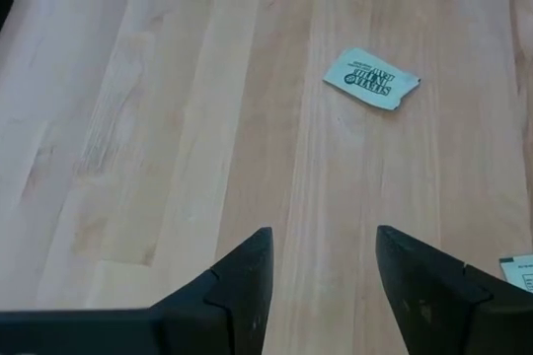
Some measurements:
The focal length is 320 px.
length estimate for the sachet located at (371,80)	5.8 cm
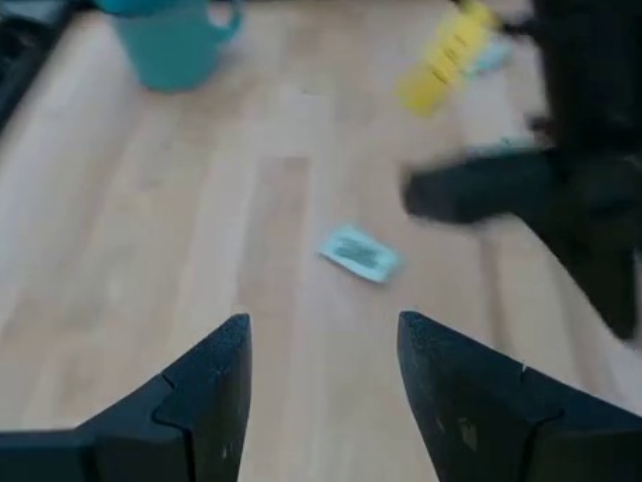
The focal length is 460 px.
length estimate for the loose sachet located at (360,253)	5.9 cm
